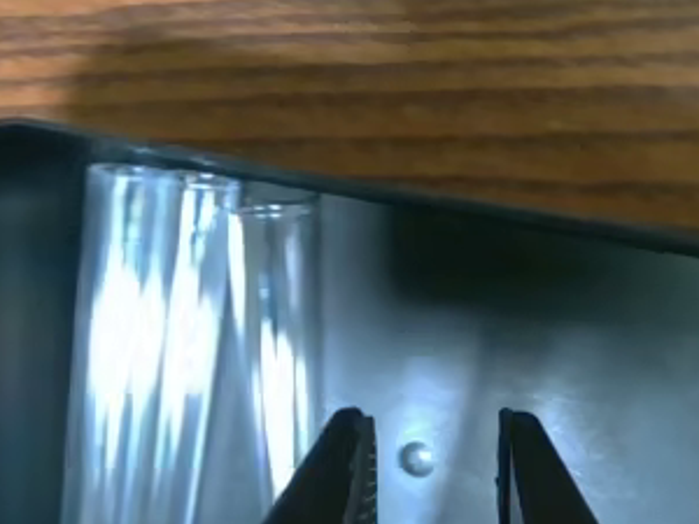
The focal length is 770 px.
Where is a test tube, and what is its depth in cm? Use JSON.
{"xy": [278, 310], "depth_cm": 17.4}
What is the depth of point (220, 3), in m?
0.168
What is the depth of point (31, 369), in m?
0.170
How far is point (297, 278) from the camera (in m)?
0.173
